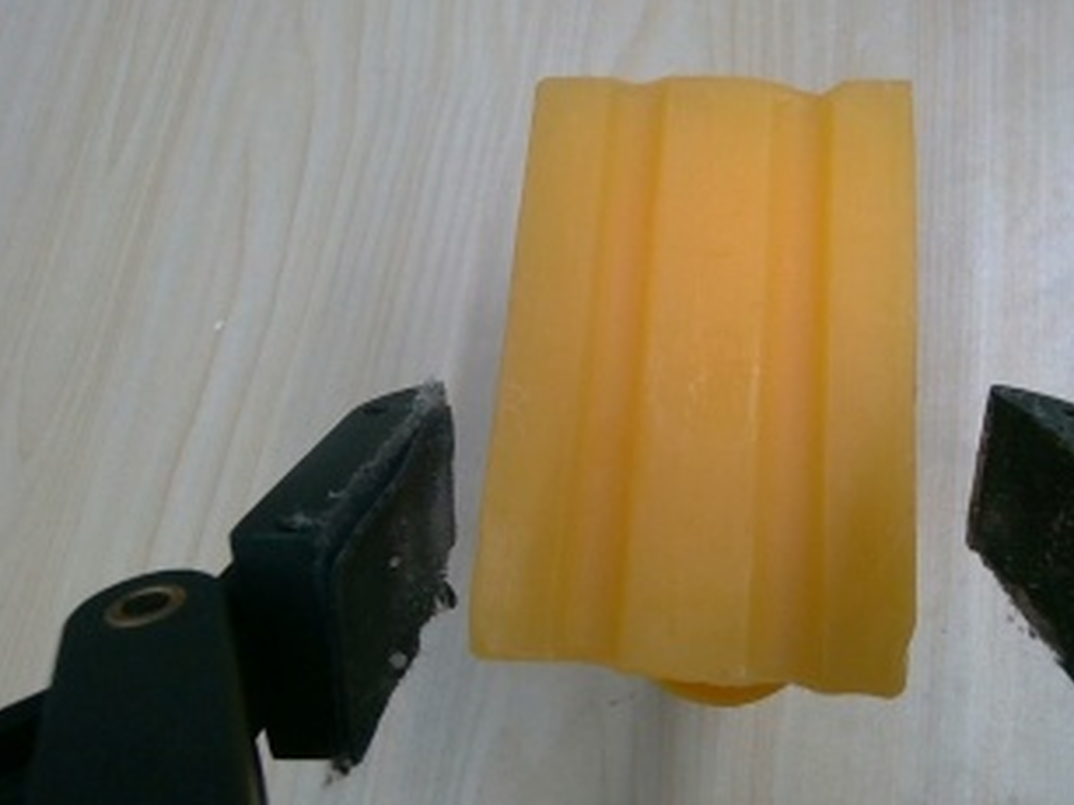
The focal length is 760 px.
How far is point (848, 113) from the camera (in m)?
0.136
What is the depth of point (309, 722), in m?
0.069
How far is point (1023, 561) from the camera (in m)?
0.090
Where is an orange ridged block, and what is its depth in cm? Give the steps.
Pixel: (694, 551)
Endpoints: (498, 392), (914, 392)
Span in the image = 914 − 498 = 416 px
Physical span ≈ 6.9 cm
Distance from the camera = focal length × physical span ÷ span in the image = 760 × 6.9 ÷ 416 = 12.6 cm
